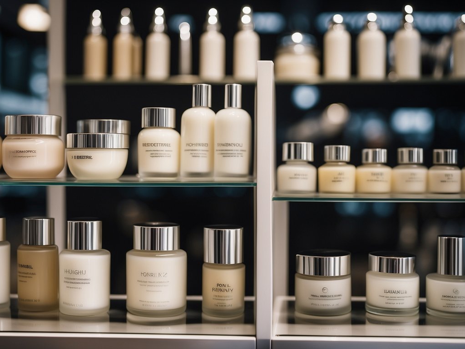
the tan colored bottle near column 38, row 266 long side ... 13 centimetres
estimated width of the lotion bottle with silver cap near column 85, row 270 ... 6 centimetres
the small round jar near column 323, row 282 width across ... 7 centimetres
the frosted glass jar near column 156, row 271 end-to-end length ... 12 centimetres
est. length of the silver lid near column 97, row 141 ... 8 centimetres
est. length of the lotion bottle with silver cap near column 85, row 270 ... 13 centimetres
